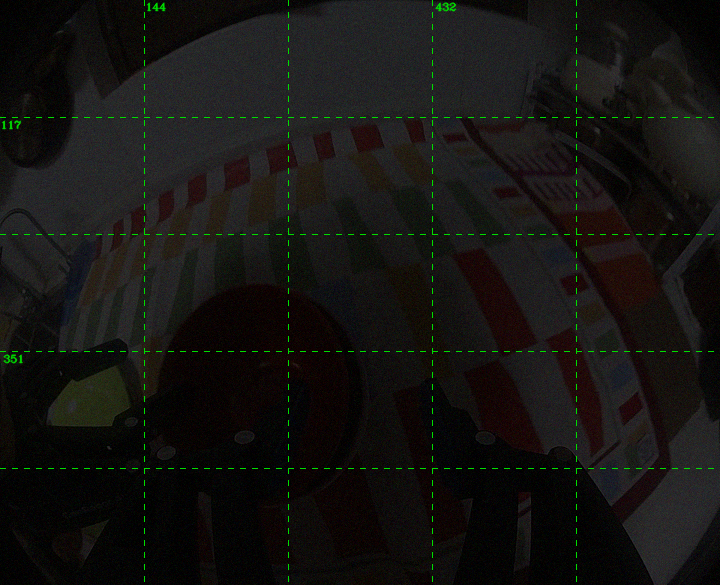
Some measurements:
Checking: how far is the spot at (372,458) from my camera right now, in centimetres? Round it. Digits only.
17
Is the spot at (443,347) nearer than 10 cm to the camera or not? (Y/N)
N
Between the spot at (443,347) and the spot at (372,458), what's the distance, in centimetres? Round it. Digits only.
10
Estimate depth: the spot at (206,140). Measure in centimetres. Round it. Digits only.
34
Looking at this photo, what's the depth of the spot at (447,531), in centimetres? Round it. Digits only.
14
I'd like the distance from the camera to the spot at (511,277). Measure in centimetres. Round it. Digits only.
24
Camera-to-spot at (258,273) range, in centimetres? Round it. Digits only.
26
